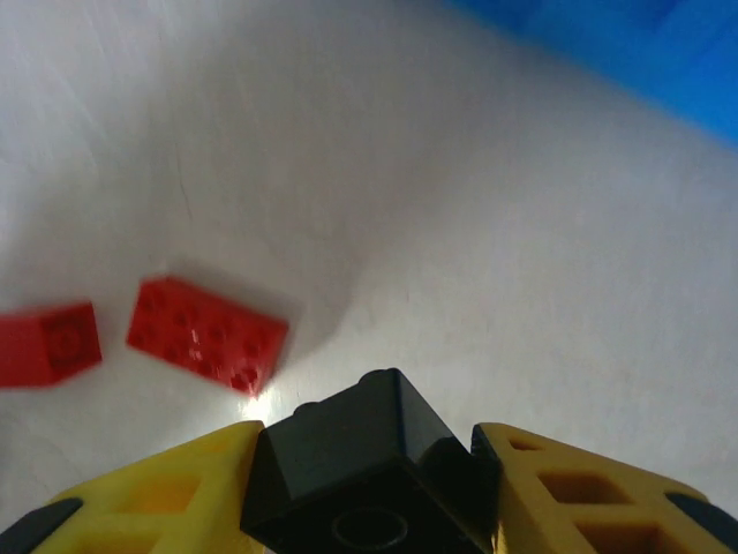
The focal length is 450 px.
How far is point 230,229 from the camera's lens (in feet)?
0.661

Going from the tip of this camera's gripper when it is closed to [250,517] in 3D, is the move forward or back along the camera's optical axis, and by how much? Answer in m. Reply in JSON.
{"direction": "back", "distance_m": 0.023}

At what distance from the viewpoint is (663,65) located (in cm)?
13.1

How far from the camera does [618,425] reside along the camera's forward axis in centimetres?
19.2

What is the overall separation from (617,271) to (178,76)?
0.662ft

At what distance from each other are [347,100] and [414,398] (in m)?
0.143

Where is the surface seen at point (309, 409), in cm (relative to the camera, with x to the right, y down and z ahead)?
(-1.0, 2.5, 8.6)

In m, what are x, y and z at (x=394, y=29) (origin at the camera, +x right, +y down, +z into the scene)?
(0.012, -0.099, 0.179)

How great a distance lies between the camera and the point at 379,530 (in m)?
0.074

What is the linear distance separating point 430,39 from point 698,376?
6.88 inches

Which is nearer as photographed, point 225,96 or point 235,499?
point 235,499

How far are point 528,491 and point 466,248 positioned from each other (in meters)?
0.134

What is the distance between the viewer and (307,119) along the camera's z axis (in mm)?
189

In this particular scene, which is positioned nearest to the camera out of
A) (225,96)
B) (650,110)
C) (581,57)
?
(581,57)

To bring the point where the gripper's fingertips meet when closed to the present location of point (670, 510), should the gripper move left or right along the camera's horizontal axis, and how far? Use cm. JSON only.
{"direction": "right", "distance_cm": 3.8}

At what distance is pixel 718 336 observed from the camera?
181 mm

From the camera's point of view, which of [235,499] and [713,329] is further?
[713,329]

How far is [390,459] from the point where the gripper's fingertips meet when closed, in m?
0.029

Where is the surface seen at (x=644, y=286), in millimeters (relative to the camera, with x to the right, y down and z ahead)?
(114, 3, 182)

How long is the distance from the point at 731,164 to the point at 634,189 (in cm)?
3.5

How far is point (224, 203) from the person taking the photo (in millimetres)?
200

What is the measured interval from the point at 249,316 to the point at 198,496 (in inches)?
5.31

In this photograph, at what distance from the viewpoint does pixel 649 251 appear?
0.180m

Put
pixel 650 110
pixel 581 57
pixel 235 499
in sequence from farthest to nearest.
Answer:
pixel 650 110 > pixel 581 57 > pixel 235 499

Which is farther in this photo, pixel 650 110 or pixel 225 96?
pixel 225 96

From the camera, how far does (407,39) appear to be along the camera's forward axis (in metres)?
0.179

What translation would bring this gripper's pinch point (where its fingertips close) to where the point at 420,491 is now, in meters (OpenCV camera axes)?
(0.007, -0.003, -0.025)
